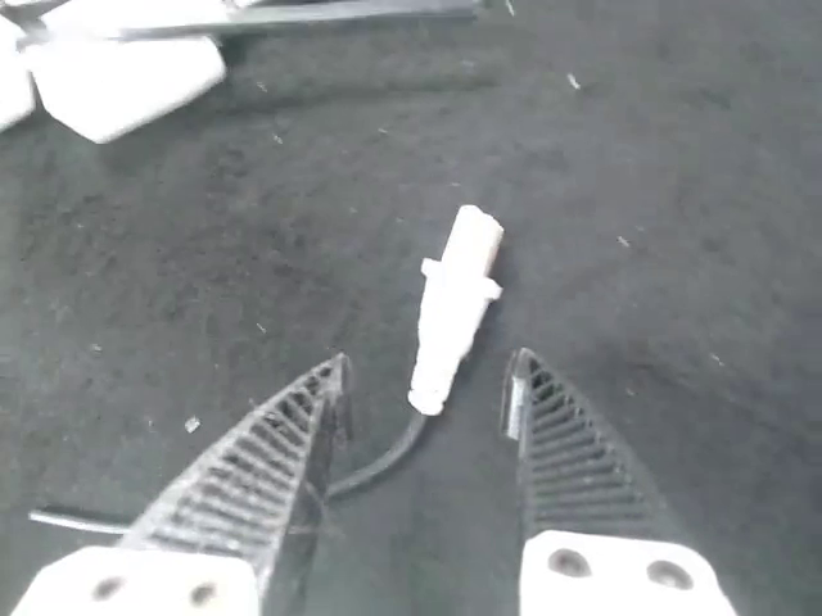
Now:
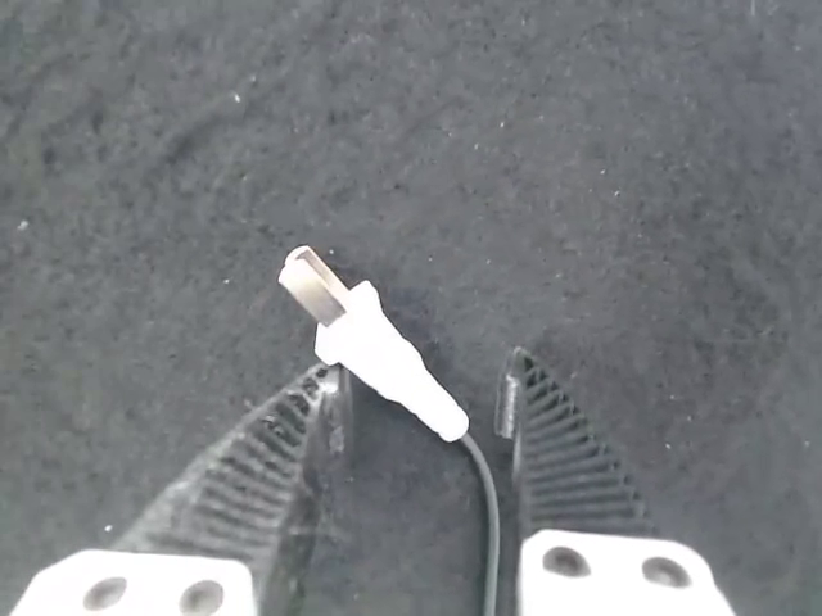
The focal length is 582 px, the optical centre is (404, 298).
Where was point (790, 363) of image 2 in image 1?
out of view
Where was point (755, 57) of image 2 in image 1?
out of view
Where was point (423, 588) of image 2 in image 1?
out of view
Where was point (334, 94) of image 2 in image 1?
[705, 220]
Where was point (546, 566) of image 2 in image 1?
on the gripper
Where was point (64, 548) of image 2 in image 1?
out of view
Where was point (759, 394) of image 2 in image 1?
out of view
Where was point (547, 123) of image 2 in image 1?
out of view
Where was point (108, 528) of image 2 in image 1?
hidden
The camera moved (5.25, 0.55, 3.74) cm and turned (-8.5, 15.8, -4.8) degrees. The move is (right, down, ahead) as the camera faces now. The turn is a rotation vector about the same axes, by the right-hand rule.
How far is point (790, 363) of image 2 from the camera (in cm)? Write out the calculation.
In image 1: out of view, so can't triangulate
Depth by eye ~ 14.4 cm
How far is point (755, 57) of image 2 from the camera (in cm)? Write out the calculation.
In image 1: out of view, so can't triangulate
Depth by eye ~ 14.0 cm
